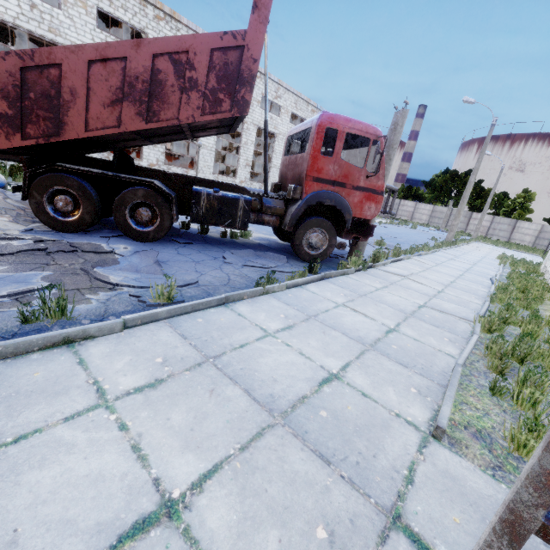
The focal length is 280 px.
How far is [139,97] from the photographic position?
5426 mm

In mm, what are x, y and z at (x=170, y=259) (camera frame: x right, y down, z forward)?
(-2244, -342, 5910)

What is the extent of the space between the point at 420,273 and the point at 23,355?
394 inches

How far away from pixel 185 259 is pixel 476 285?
9.30m

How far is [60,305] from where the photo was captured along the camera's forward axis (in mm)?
3100

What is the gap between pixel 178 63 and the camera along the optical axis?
5.41 metres

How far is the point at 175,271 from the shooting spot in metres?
5.30

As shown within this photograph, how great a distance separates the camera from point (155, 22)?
17734 mm

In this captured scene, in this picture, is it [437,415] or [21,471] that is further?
[437,415]

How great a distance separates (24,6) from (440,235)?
1495 inches

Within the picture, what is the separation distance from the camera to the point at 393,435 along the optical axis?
2.47 m

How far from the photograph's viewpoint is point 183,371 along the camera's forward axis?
2734mm

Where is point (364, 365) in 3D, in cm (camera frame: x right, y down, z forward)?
(112, 113, 344)

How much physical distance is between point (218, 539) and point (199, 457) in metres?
0.50

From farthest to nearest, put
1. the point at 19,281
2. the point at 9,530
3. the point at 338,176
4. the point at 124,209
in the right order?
the point at 338,176
the point at 124,209
the point at 19,281
the point at 9,530

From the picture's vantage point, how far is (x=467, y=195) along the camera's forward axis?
20.2 meters

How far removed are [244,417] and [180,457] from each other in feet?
1.92

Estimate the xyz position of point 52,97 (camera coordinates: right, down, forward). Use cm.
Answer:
(-417, -333, 516)

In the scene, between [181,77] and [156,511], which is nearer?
[156,511]

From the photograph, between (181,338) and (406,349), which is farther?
(406,349)

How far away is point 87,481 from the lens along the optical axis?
168cm

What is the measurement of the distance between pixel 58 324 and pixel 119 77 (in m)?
4.90

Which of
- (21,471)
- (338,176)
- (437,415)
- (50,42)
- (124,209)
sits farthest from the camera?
(50,42)
